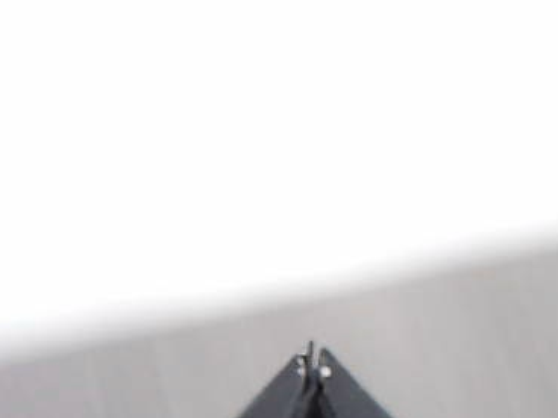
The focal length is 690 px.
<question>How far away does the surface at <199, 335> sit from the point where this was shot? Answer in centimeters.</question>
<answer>72.8 centimeters.</answer>
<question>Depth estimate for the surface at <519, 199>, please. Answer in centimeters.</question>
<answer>90.4 centimeters.</answer>
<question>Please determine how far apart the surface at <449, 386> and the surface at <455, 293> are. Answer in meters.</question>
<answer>0.163 meters.</answer>
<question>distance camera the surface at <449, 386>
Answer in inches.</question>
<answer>25.0 inches.</answer>
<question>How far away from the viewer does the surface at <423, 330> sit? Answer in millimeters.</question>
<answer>717 millimeters.</answer>
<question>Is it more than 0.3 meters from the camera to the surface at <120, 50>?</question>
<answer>Yes.</answer>
